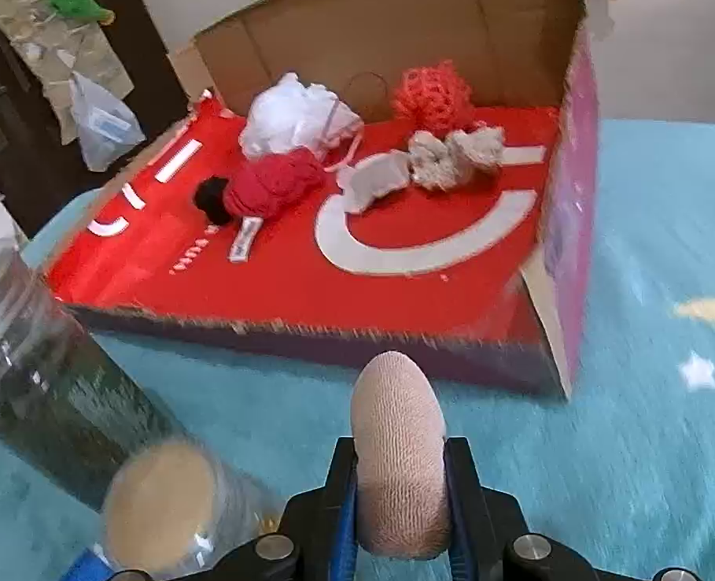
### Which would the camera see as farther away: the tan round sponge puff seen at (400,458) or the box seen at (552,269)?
the box

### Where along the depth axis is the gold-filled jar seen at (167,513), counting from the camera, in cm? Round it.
10 centimetres

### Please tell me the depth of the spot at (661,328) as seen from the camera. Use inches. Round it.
7 inches

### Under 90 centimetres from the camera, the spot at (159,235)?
yes

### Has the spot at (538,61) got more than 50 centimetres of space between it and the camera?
no

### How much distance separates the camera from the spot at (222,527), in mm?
94 millimetres

